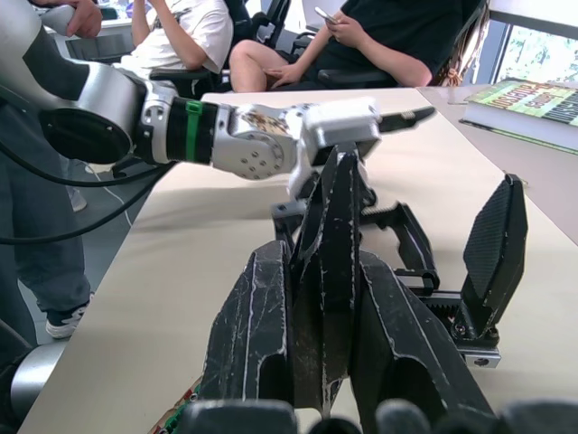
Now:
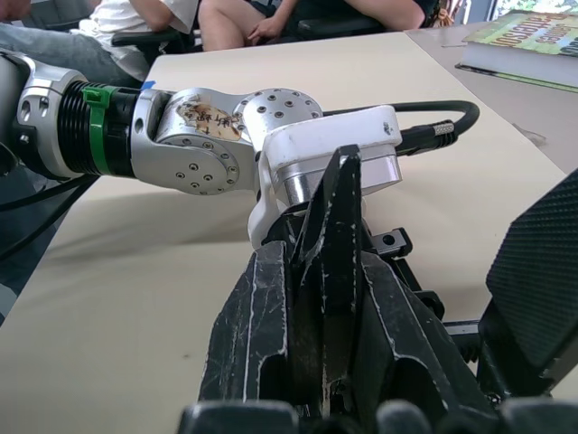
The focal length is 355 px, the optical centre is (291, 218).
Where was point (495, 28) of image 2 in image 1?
[492, 91]
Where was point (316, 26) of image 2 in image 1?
[334, 76]
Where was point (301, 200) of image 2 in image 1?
hidden
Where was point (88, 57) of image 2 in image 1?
hidden
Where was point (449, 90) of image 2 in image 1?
[452, 140]
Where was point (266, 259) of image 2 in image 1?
on the gripper
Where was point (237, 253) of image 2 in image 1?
hidden
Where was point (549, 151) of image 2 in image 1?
[530, 193]
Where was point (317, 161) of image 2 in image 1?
hidden
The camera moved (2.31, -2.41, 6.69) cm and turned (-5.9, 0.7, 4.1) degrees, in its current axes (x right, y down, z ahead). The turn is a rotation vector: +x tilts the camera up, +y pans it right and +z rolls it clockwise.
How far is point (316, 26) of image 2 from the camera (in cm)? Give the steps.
Match in image 1: (334, 76)
Lens distortion: small
Without the rotation = (334, 76) rotated by (5.9, -0.7, -4.1) degrees = (320, 29)
Disparity in x = 320 - 316 = 4 px, too small to triangulate
Depth by eye ~ 96.8 cm
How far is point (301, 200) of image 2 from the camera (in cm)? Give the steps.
Match in image 1: hidden, so can't triangulate
Depth by eye ~ 12.1 cm
